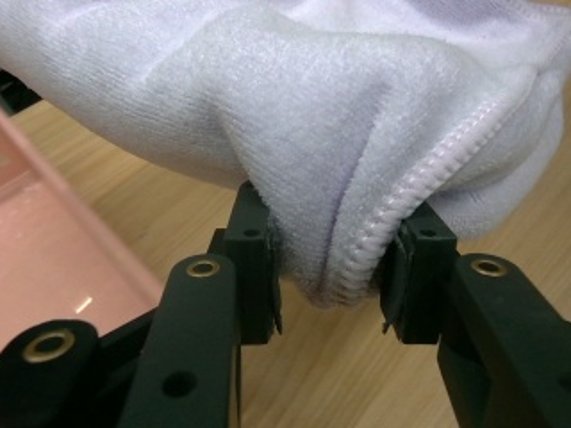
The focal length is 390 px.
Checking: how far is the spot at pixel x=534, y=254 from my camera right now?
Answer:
21.8 centimetres
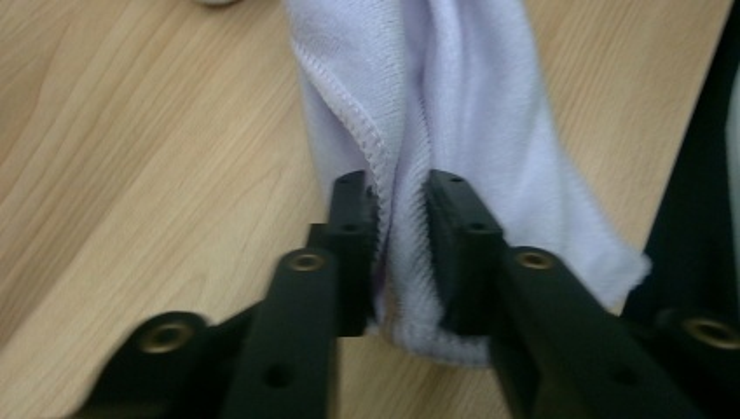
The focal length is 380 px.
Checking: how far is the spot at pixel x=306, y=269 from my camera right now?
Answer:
7.3 centimetres
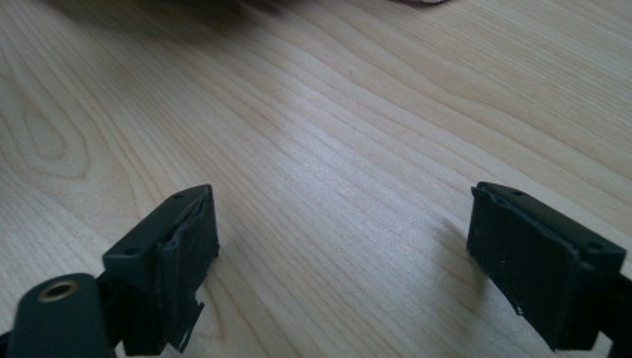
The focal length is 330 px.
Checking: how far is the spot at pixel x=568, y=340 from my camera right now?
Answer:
6.3 centimetres
